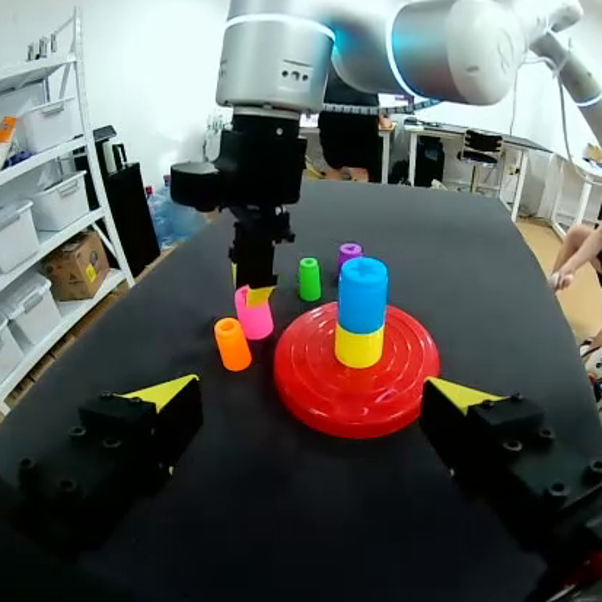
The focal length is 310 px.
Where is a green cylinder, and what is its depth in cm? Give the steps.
Location: (311, 277)
Opposite edges: (310, 258), (310, 301)
Size in the image = 301 - 258 = 43 px
Physical size ≈ 5.7 cm
Depth = focal length × physical size / size in the image = 310 × 5.7 / 43 = 41.1 cm
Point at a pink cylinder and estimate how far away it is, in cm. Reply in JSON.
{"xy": [255, 319], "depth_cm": 33.4}
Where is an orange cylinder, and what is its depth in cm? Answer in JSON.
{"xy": [229, 334], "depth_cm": 28.9}
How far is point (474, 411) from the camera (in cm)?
6.7
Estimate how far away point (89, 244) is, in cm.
131.4
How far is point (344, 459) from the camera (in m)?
0.224
